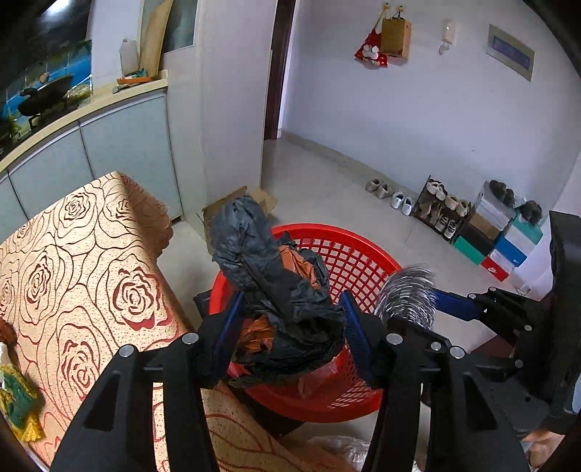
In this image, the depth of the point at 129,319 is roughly 5.7 inches.
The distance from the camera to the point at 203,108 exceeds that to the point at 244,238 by 20.1 inches.
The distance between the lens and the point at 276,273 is 3.8 inches.
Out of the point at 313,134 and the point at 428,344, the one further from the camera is the point at 313,134.
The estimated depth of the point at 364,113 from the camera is 60.2 inches.
